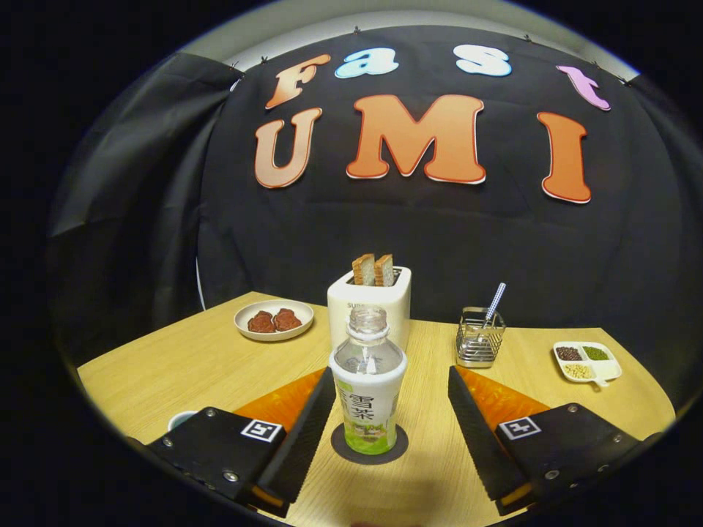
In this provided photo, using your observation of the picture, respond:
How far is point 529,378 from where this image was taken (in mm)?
267

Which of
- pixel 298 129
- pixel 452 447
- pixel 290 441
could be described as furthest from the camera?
pixel 298 129

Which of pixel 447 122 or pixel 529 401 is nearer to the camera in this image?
pixel 529 401

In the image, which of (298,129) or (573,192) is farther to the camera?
(298,129)

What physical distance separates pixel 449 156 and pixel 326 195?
12.60 inches

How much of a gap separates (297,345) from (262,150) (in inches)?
27.09

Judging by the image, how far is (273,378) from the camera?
314 millimetres

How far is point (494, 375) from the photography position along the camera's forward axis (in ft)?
0.965

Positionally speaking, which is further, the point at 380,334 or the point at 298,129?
the point at 298,129

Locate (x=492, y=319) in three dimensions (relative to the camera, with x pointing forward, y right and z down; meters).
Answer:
(0.363, 0.248, 0.115)

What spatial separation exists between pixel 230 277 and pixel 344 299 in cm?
70.5

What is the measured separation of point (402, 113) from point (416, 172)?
191 millimetres

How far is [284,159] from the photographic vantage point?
64.5 centimetres

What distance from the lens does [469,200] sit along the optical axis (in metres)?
0.453

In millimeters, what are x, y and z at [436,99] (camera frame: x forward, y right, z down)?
(425, 180, -465)

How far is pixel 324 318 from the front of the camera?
0.502 meters

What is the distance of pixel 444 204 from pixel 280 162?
50.0 centimetres

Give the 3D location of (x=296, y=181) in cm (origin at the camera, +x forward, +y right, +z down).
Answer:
(63.5, -16.4, -26.3)

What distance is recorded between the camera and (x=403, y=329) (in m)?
0.363

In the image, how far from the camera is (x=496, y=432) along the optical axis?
57 millimetres

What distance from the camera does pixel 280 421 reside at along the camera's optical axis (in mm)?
83

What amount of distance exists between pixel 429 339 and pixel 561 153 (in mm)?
578

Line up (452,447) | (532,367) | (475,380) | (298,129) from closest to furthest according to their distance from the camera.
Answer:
1. (475,380)
2. (452,447)
3. (532,367)
4. (298,129)
